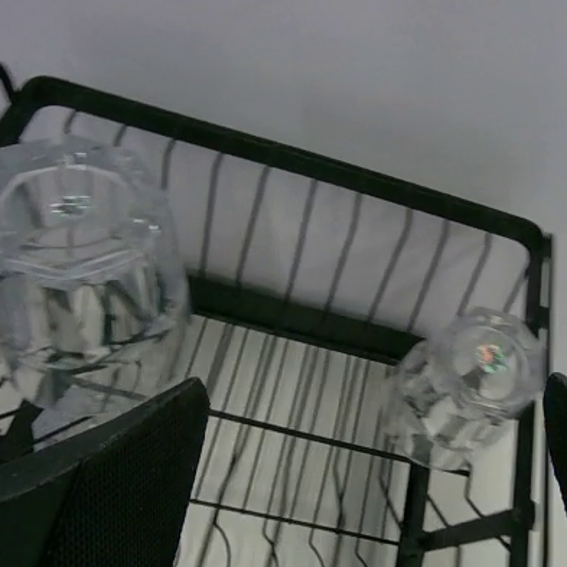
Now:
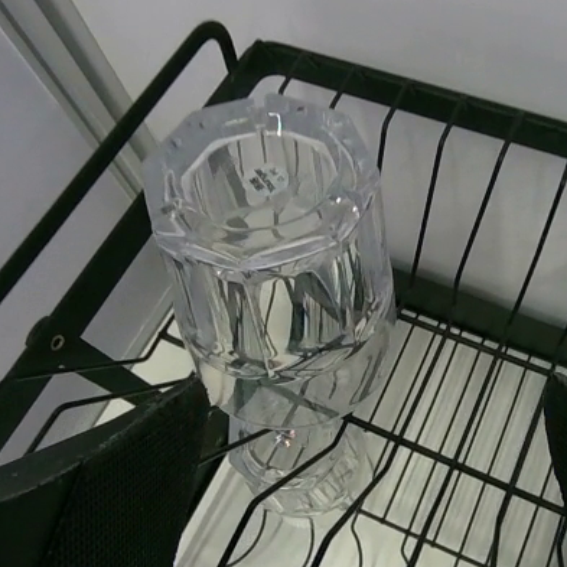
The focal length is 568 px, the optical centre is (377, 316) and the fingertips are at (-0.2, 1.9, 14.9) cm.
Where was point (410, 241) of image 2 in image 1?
[195, 248]
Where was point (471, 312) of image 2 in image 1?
[253, 304]
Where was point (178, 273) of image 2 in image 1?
out of view
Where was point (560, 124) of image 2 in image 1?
[306, 154]
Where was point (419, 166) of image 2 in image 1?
[197, 182]
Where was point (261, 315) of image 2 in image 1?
[77, 315]
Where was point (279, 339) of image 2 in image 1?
[93, 335]
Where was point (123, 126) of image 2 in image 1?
out of view
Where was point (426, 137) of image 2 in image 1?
[201, 159]
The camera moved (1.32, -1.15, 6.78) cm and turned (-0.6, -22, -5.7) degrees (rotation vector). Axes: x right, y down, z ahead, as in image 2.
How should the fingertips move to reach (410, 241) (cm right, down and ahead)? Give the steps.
Match in image 1: (195, 248)
Lens distortion: small, but the shift is too small to rely on once the turn is undone
Depth ≈ 38.3 cm
Right of the camera = (x - centre x) * depth / focal length = (410 - 377) * 38.3 / 568 = 2.2 cm
Down from the camera = (y - centre y) * depth / focal length = (241 - 316) * 38.3 / 568 = -5.1 cm
From the fingertips = (right, down, depth) - fingertips = (2.2, -5.1, 38.3) - (-0.2, 1.9, 14.9) = (2.4, -7.0, 23.4) cm
Between the fingers? no
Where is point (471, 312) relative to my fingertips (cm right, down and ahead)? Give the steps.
Match in image 1: (253, 304)
Lens distortion: small, but the shift is too small to rely on once the turn is undone
Depth ≈ 40.8 cm
Right of the camera = (x - centre x) * depth / focal length = (471 - 377) * 40.8 / 568 = 6.8 cm
Down from the camera = (y - centre y) * depth / focal length = (312 - 316) * 40.8 / 568 = -0.3 cm
From the fingertips = (right, down, depth) - fingertips = (6.8, -0.3, 40.8) - (-0.2, 1.9, 14.9) = (7.0, -2.2, 25.9) cm
Between the fingers? no
